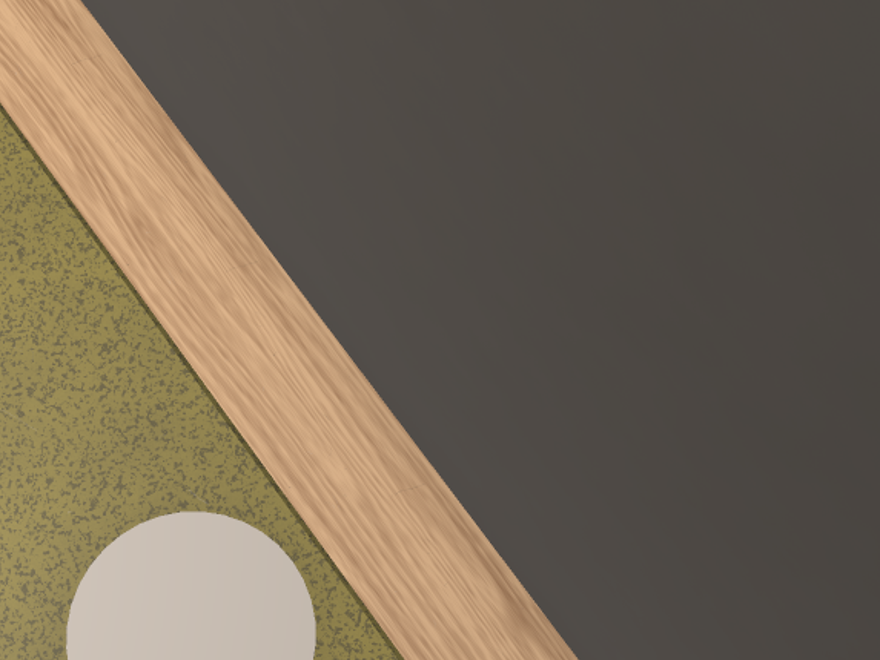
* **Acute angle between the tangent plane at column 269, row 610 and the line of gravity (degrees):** 90°
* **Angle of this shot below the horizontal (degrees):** 73°
